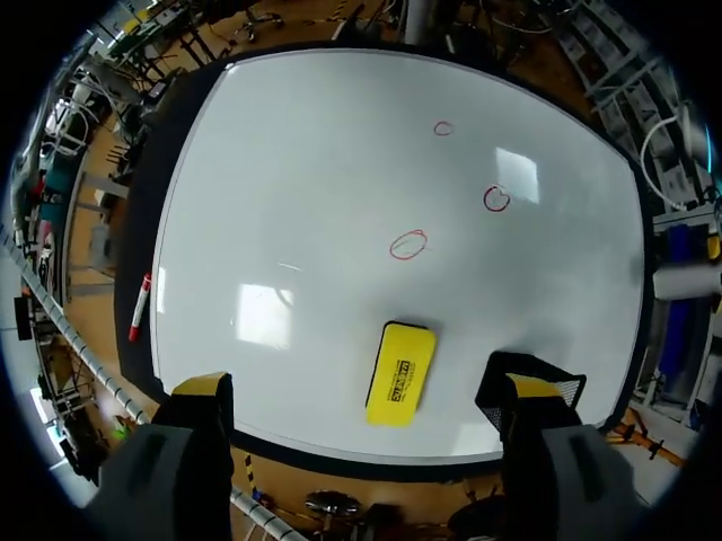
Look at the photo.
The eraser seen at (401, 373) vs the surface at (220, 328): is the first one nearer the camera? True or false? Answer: True
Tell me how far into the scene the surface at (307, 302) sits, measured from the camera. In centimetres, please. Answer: The depth is 24.4 cm.
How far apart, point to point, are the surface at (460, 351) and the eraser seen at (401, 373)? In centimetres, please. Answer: They're about 7.6 cm apart.
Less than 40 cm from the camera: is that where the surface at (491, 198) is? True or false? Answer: True
